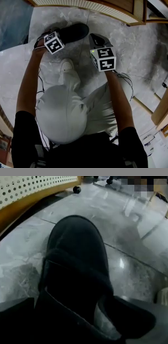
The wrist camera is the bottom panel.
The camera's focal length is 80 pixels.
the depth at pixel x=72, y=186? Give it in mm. About 265mm
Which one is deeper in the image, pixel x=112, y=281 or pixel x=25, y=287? Pixel x=112, y=281
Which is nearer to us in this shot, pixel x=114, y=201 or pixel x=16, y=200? Pixel x=16, y=200
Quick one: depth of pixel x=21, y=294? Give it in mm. About 100mm
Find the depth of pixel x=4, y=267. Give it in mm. About 112mm
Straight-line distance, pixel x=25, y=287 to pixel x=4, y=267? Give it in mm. About 64mm
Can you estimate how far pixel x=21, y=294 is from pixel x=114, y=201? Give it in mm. About 496mm
